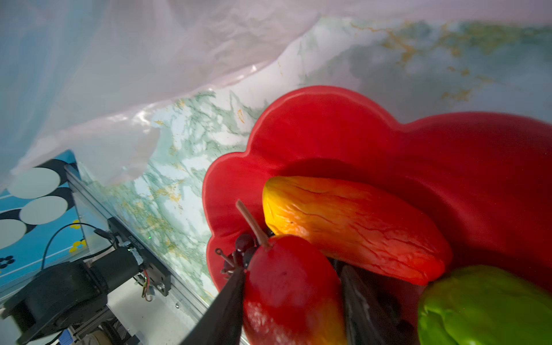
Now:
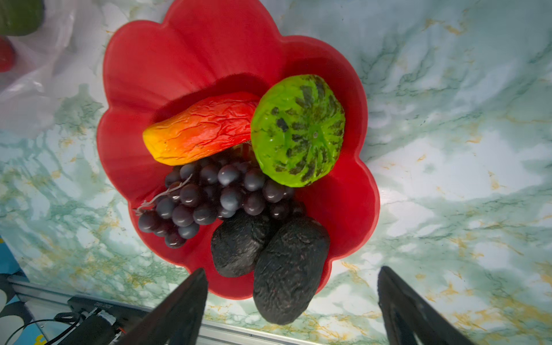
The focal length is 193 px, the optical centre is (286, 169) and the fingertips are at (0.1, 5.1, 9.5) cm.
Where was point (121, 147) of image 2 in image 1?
[229, 184]
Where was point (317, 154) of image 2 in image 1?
out of view
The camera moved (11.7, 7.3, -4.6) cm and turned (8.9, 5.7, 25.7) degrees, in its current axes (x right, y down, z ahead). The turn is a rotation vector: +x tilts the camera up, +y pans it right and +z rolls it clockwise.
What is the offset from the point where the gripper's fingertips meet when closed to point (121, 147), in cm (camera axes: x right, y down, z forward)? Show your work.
In image 1: (229, 184)
Lens distortion: small
Corrected for the turn = (229, 184) rotated by (-8.9, -5.7, -25.7) degrees = (226, 244)
Disparity in x = 226 - 121 = 105 px
Pixels from centre = 226 - 286 = -60 px
Depth = (focal length * move right - pixels from centre * move ahead) / disparity = (193 * 11.7 - (-60) * (-4.6)) / 105 = (2258.1 - 276) / 105 = 1982.1 / 105 = 18.9 cm
Right of the camera: about -16.3 cm
Down from the camera: about -2.0 cm
From the fingertips = (right, down, depth) - fingertips = (-16.3, -2.0, 18.9) - (0.1, 5.1, 9.5) = (-16.4, -7.1, 9.4) cm
Would closing now pinch that exact spot? no
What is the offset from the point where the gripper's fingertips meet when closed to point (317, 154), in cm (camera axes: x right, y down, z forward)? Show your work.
In image 1: out of view, so can't triangulate
Estimated depth: about 12.2 cm
Right of the camera = (x - centre x) * depth / focal length = (317 - 286) * 12.2 / 193 = 2.0 cm
Down from the camera = (y - centre y) * depth / focal length = (154 - 169) * 12.2 / 193 = -0.9 cm
From the fingertips = (right, down, depth) - fingertips = (2.0, -0.9, 12.2) - (0.1, 5.1, 9.5) = (1.9, -6.0, 2.7) cm
Would closing now pinch that exact spot? no
